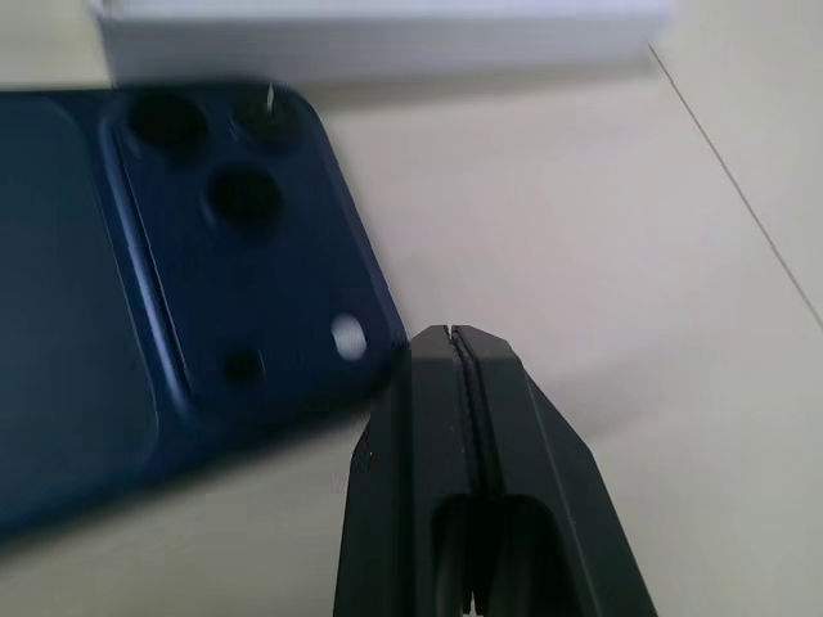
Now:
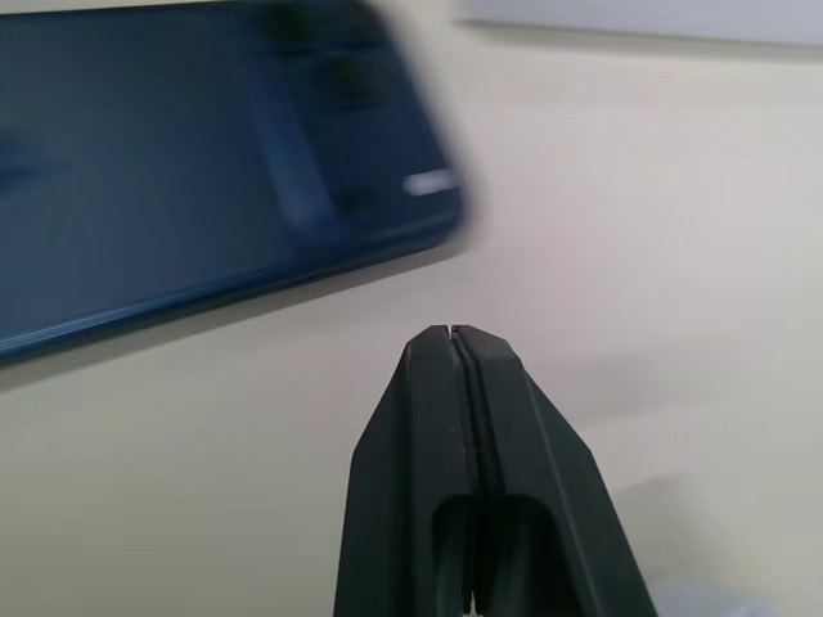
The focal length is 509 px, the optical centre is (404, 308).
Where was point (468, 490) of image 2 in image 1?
on the gripper
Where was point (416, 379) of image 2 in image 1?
on the gripper
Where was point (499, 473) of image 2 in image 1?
on the gripper
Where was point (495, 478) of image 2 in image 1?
on the gripper
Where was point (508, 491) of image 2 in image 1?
on the gripper
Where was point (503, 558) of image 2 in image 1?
on the gripper
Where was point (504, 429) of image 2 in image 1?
on the gripper
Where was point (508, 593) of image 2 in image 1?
on the gripper
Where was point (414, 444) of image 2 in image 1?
on the gripper
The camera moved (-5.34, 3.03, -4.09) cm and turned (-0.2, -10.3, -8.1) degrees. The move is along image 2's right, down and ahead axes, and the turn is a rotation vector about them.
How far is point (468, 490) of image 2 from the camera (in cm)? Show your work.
In image 1: it moves with the camera, so can't triangulate
Estimated depth ≈ 5.9 cm
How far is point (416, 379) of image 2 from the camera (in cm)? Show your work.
In image 1: it moves with the camera, so can't triangulate
Estimated depth ≈ 7.1 cm
